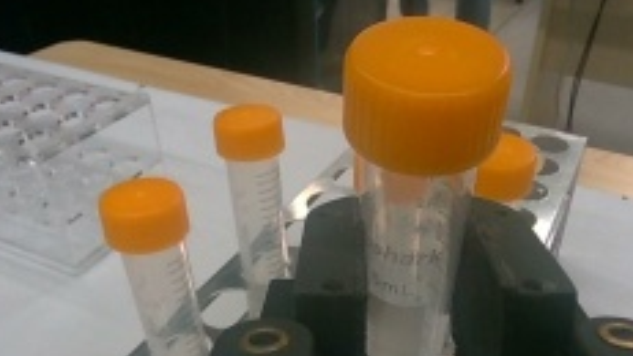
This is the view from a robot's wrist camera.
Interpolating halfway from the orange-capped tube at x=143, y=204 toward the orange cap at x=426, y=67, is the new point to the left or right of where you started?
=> right
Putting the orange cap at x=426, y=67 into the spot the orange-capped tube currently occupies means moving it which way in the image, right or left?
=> left
